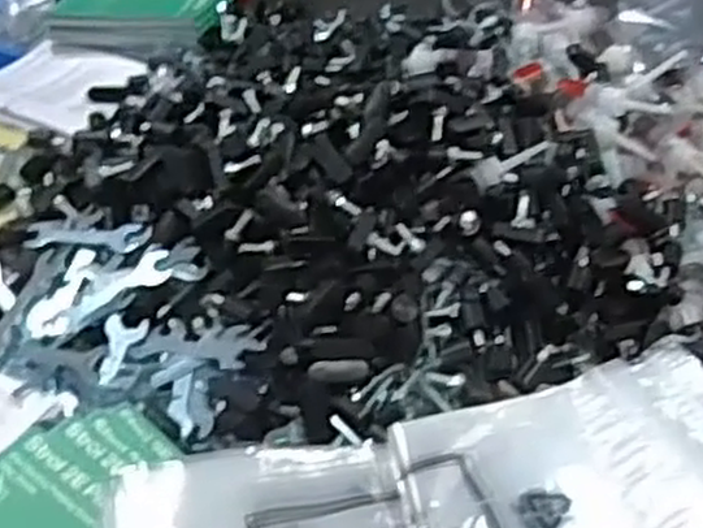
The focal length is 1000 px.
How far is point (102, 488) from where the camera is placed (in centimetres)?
57.8

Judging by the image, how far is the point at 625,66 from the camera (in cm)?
90.4

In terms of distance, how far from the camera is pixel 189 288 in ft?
2.435

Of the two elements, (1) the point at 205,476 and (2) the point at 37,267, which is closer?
(1) the point at 205,476

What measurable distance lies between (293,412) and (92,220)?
0.835 ft

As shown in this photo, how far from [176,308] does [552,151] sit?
31.4 cm

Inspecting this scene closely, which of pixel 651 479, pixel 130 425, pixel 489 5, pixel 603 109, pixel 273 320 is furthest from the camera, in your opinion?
pixel 489 5

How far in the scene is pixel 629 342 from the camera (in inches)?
27.93

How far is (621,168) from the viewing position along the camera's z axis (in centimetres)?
84.7

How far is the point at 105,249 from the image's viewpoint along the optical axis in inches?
30.27

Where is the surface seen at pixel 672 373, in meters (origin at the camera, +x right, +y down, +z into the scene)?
(0.199, 0.068, 0.616)

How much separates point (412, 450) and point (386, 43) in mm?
453

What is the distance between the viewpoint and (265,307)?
71.5 centimetres

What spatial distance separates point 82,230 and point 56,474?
0.252 metres

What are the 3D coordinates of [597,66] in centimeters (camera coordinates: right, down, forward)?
(21.9, -17.5, 89.7)

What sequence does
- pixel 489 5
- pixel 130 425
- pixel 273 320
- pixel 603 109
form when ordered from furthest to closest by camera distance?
pixel 489 5
pixel 603 109
pixel 273 320
pixel 130 425

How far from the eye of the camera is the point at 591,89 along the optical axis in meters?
0.862

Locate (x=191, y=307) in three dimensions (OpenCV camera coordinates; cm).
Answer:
(-11.6, 3.2, 73.1)

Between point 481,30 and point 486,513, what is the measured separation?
1.658 feet

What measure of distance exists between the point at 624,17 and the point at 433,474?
0.542m

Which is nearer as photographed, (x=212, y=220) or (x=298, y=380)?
(x=298, y=380)

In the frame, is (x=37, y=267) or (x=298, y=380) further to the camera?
(x=37, y=267)

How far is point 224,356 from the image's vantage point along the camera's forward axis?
685mm
